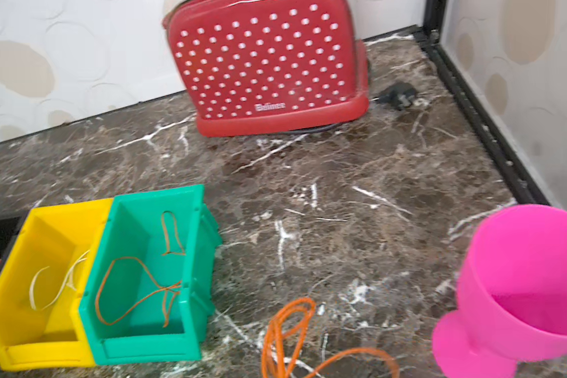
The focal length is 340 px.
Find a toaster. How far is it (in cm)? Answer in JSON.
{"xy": [258, 23], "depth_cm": 40.7}
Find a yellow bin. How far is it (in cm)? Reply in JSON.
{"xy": [30, 323], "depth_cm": 41.7}
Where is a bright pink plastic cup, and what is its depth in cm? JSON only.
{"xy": [547, 294], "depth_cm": 24.9}
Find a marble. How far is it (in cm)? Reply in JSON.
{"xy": [349, 212], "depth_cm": 44.2}
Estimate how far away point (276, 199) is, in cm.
47.6
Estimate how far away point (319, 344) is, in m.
0.36
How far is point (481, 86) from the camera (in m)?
0.56
